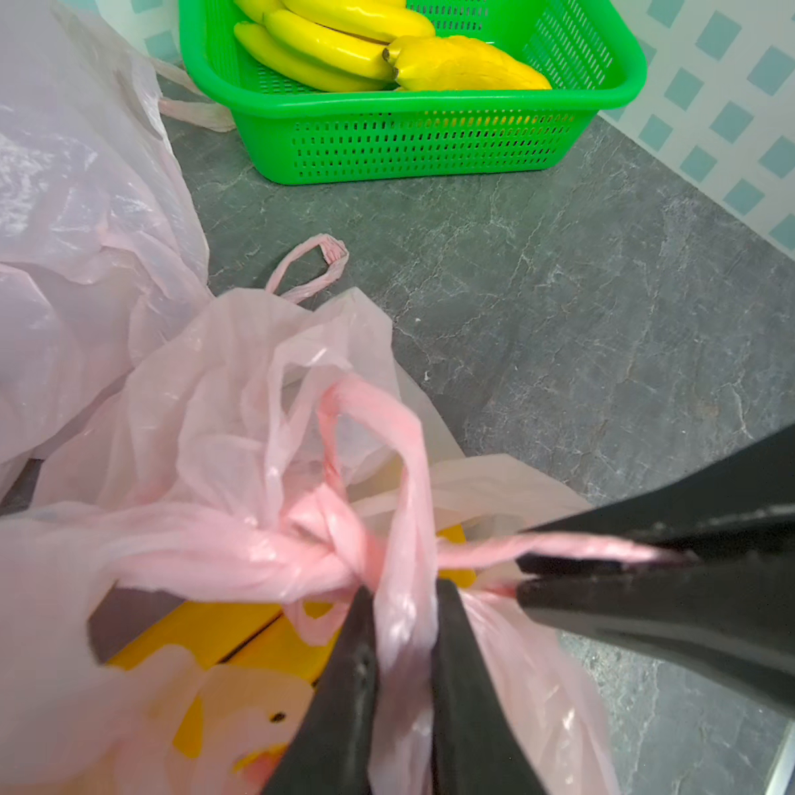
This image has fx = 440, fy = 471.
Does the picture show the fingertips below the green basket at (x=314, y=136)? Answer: Yes
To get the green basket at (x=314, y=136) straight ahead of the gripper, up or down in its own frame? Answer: Up
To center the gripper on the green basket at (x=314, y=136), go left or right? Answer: Left
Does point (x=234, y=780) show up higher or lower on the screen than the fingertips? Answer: Lower
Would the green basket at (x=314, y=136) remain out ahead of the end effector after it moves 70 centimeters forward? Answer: No
